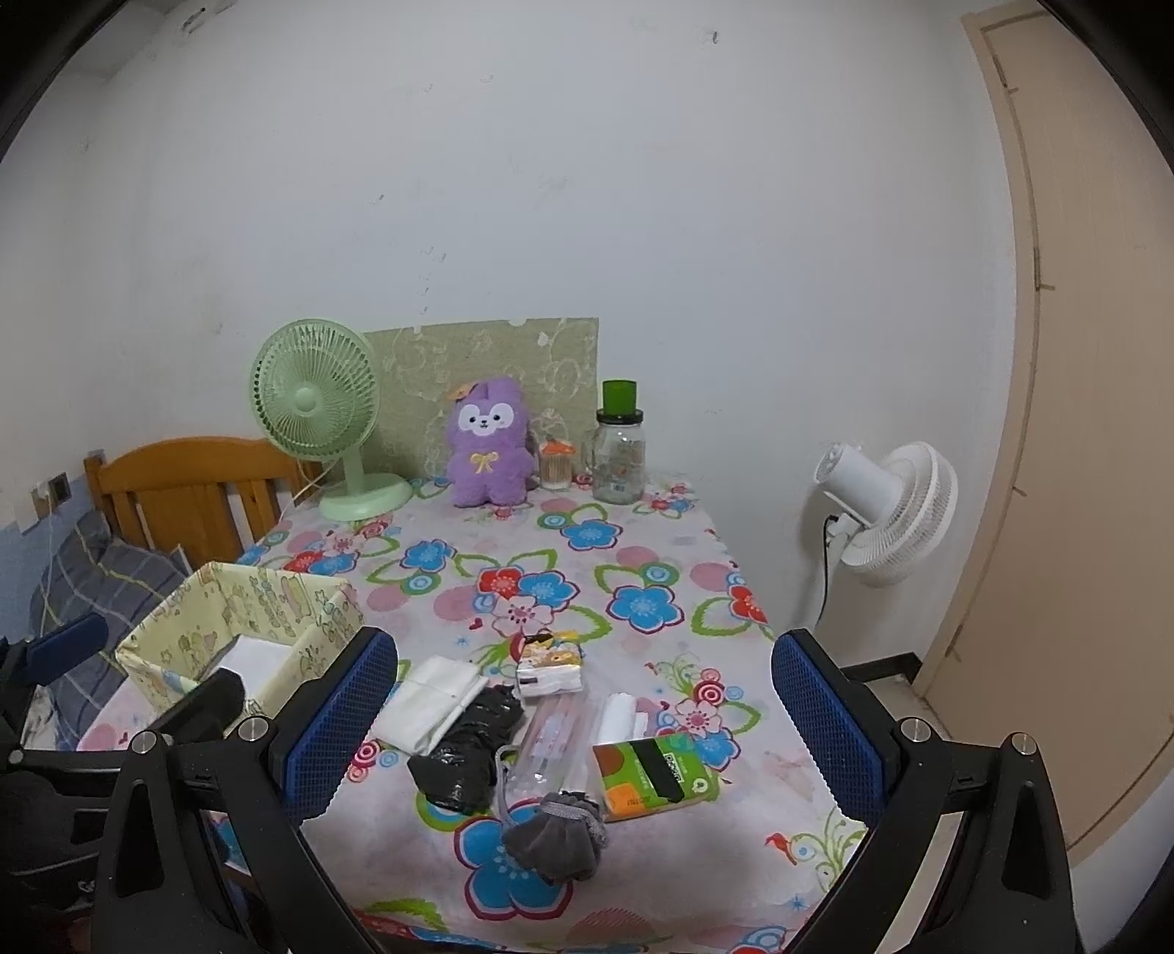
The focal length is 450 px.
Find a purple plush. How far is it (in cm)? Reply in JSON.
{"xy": [491, 461], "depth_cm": 68.3}
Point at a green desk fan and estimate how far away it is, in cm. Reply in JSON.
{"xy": [312, 382], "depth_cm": 52.7}
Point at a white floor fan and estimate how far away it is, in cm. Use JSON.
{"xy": [899, 505], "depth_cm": 64.9}
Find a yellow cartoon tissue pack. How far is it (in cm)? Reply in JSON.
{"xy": [650, 776], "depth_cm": 24.5}
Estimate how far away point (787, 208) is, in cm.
63.6
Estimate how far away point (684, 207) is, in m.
0.64
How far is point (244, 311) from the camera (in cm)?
66.2
